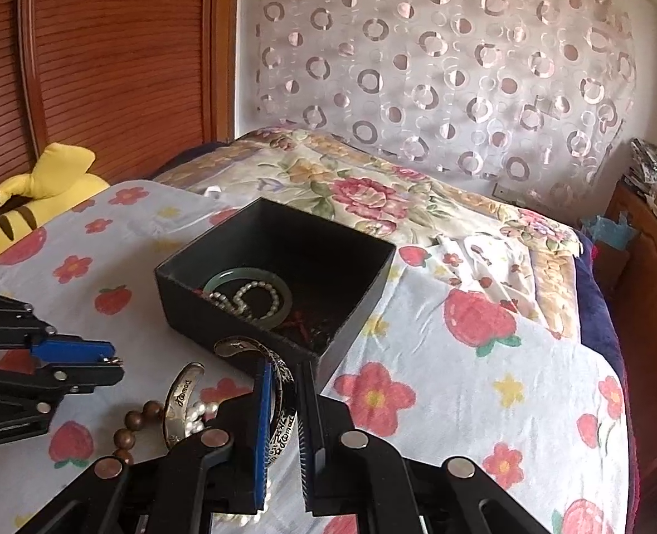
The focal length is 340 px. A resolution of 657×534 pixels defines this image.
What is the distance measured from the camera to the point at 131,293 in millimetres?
263

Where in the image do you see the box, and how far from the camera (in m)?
[196,301], 0.198 m

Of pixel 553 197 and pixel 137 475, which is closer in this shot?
pixel 137 475

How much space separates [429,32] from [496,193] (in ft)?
3.27

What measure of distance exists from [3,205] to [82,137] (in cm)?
34.9

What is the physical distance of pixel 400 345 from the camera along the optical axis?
259 mm

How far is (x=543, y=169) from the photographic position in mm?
1637

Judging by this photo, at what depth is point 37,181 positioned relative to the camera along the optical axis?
19.27 inches

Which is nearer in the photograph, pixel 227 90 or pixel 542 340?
pixel 542 340

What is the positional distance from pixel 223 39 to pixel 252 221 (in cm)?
209.4

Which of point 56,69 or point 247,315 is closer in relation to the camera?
point 247,315

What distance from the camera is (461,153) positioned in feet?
5.98

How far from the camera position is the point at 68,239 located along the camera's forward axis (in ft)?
1.02

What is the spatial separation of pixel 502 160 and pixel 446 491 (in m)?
2.06

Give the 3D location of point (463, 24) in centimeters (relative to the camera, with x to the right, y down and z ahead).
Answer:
(77.2, -129.6, 139.9)

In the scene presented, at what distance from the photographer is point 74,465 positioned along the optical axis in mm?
139

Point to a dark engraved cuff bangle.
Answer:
[283, 413]

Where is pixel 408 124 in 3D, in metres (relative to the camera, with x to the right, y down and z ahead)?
(0.481, -0.829, 1.849)

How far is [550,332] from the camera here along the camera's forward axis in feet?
0.96

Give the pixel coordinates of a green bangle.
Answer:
[252, 276]
